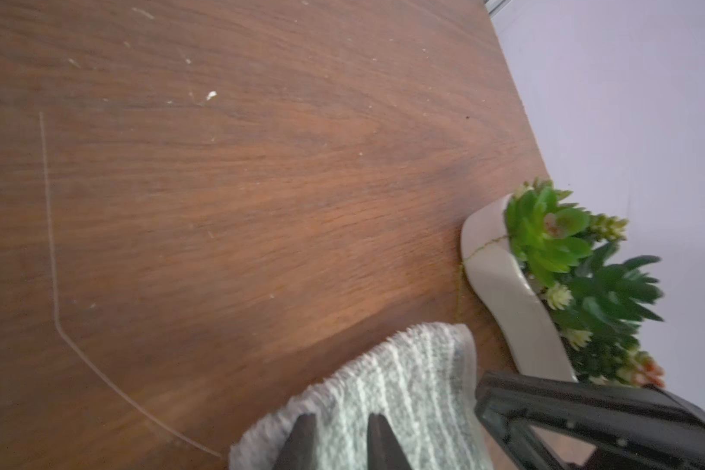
Q: gripper pushed 6.7 centimetres where it points... still short of the cloth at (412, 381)?
A: no
Q: I'm aiming for the cloth: left or right from here? Reply in plain English.
A: For the cloth, it's right.
Q: distance left right from fingers to the potted succulent? (in centimetres) Reply in plain English.
A: 15.1 centimetres to the right.
Q: Tool tip moves 13 centimetres along its heading. Still short of the potted succulent afterwards?
A: no
